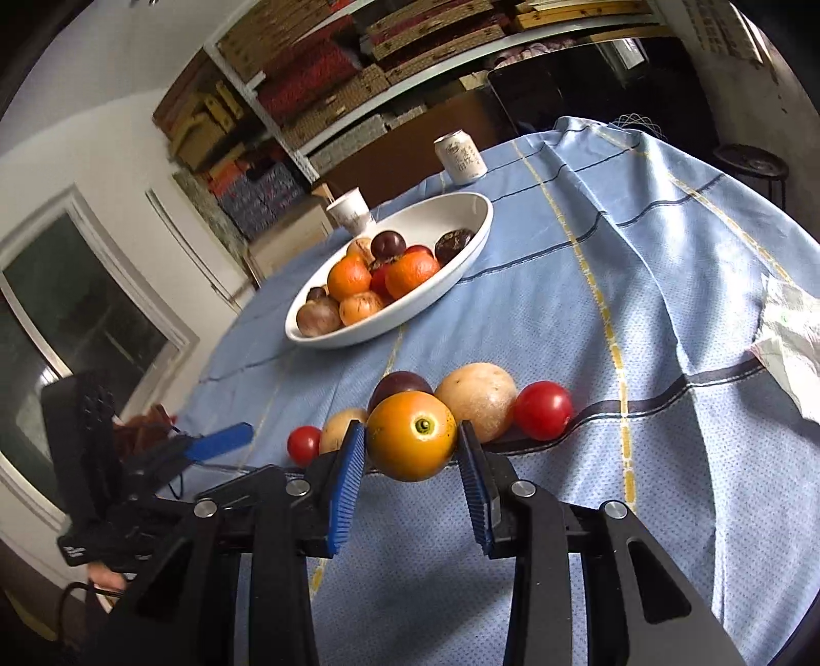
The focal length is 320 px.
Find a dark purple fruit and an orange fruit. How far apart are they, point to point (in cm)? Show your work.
Dark purple fruit: pixel (388, 244), depth ≈ 33.3 cm
Orange fruit: pixel (411, 429), depth ≈ 11.2 cm
Gap in the image plane ≈ 14.7 cm
Depth gap = 33.3 - 11.2 = 22.1 cm
Straight-line distance = sqrt(gap in the image plane^2 + depth gap^2) = sqrt(14.7^2 + 22.1^2) = 26.5 cm
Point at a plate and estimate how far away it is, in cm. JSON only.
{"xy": [423, 223], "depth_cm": 39.1}
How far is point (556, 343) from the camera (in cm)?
17.3
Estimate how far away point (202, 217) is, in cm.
137.0
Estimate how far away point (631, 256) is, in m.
0.163
